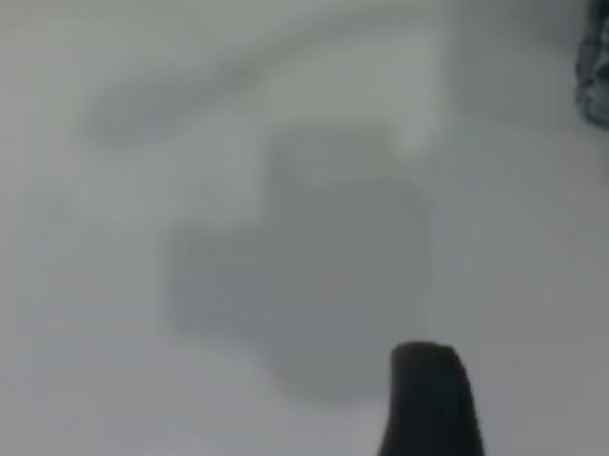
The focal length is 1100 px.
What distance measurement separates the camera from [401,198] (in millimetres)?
180

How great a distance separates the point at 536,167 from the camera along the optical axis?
178 mm

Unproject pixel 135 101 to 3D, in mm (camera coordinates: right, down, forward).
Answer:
(-28, -21, 184)

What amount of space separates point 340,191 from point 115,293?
0.042m

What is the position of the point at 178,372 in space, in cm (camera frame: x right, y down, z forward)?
(-2.1, 2.5, 18.8)

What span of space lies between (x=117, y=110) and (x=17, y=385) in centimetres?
5.0

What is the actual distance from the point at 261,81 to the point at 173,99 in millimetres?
15

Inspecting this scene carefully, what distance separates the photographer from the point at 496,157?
0.179m

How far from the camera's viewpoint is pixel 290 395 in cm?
18.6

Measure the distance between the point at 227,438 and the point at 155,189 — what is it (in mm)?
44

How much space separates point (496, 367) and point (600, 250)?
0.025 m

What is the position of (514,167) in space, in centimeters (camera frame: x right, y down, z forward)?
(3.4, -1.0, 17.9)

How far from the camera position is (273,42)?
0.181m

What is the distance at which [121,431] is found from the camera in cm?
18.9

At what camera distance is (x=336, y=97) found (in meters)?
0.180

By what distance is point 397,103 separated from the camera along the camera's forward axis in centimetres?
17.9

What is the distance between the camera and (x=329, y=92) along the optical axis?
7.10 inches
